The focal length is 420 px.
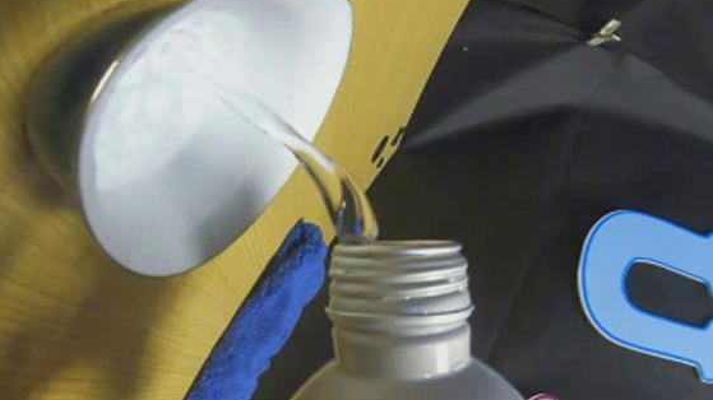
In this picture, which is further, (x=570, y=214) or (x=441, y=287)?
(x=570, y=214)

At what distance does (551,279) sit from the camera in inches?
19.97

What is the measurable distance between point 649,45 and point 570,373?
0.586 metres

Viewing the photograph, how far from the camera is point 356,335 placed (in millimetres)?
81

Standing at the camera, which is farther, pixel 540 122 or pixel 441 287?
pixel 540 122

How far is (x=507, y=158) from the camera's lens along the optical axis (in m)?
0.583

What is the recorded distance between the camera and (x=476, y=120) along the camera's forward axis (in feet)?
2.000

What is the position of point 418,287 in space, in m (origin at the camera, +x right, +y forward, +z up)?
(0.013, 0.080, -0.020)

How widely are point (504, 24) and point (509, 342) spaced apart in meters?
0.563

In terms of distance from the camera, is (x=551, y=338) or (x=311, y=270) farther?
(x=551, y=338)

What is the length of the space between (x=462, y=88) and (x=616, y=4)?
32.8 centimetres

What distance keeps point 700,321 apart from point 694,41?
1.693 feet

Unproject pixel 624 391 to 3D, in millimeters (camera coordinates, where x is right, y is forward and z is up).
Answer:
(367, 403, -284)

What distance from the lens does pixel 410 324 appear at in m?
0.078

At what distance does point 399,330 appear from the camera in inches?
3.06

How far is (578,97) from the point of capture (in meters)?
0.535

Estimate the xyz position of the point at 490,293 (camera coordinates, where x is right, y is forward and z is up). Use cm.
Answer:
(18.1, 51.1, -14.1)

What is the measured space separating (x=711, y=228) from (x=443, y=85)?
0.493 metres

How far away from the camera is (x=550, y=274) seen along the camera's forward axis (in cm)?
51.2

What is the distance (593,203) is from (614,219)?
4.1 centimetres

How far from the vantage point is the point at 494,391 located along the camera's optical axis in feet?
0.253

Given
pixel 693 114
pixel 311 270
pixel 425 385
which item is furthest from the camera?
pixel 693 114

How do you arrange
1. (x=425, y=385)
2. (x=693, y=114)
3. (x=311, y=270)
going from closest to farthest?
(x=425, y=385), (x=311, y=270), (x=693, y=114)
